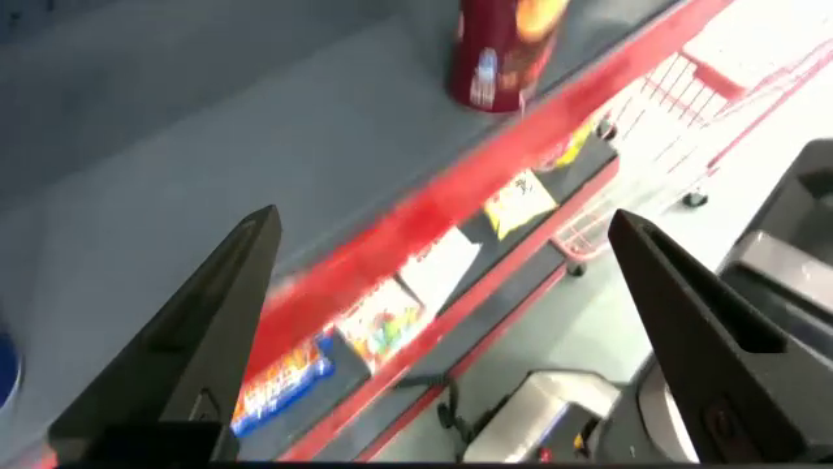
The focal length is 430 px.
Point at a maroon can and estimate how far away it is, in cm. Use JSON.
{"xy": [508, 26], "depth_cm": 24.6}
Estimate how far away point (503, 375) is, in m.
1.111
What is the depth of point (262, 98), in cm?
29.5
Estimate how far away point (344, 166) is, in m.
0.268
